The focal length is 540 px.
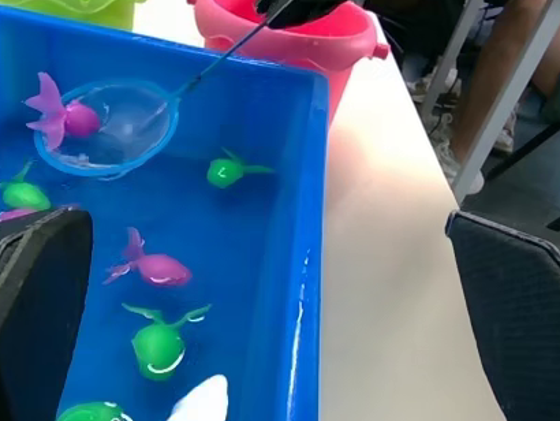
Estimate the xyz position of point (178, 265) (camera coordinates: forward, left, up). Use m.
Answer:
(0.240, 0.047, -0.025)

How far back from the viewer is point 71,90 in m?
0.306

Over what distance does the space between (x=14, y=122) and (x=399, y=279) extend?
243mm

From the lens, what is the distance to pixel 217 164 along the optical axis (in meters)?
0.309

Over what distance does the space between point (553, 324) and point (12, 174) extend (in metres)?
0.282

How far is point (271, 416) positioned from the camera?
0.144 meters

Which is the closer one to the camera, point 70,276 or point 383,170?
point 70,276

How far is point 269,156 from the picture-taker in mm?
322

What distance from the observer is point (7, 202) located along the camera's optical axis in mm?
261

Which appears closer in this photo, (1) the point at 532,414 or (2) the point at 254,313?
(1) the point at 532,414

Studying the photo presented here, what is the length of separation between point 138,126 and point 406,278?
17.6cm

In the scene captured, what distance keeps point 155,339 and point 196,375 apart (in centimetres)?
2.2

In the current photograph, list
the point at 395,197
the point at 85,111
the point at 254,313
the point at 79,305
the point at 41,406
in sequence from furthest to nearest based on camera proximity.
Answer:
the point at 395,197, the point at 85,111, the point at 254,313, the point at 79,305, the point at 41,406

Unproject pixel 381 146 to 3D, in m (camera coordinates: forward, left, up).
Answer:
(0.445, -0.081, 0.051)

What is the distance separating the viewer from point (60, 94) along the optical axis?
1.004ft

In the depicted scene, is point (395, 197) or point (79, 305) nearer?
point (79, 305)

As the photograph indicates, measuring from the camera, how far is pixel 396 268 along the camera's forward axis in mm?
316

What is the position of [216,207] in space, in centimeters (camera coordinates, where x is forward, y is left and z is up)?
(29.5, 3.6, 0.2)

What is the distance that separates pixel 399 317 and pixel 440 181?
6.85 inches

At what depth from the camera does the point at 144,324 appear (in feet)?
0.714

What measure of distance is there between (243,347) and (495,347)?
0.490ft

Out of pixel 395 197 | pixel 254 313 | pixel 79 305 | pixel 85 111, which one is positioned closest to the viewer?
pixel 79 305

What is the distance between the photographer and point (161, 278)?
230 mm
